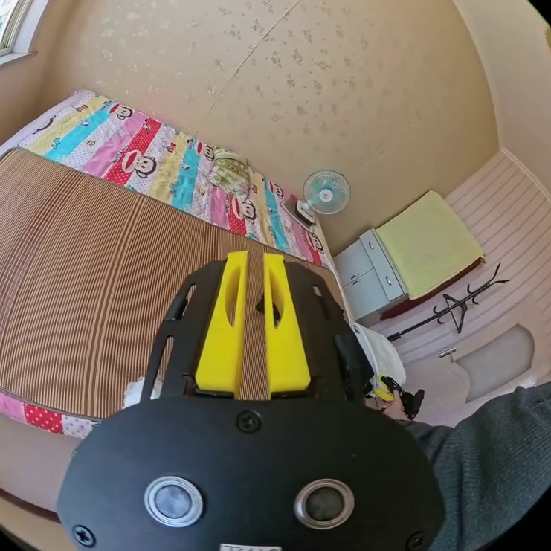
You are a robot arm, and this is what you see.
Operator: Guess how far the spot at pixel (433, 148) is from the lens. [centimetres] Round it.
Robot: The distance from the camera to the spot at pixel (433, 148) is 149 centimetres.
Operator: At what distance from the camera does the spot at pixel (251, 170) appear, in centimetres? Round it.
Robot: The distance between the lens and the spot at pixel (251, 170) is 149 centimetres.
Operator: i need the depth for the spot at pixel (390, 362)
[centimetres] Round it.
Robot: Along the camera's viewing axis, the spot at pixel (390, 362) is 105 centimetres out.
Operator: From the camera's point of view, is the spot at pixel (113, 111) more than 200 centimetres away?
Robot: no
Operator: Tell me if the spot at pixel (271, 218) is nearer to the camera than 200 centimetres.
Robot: yes
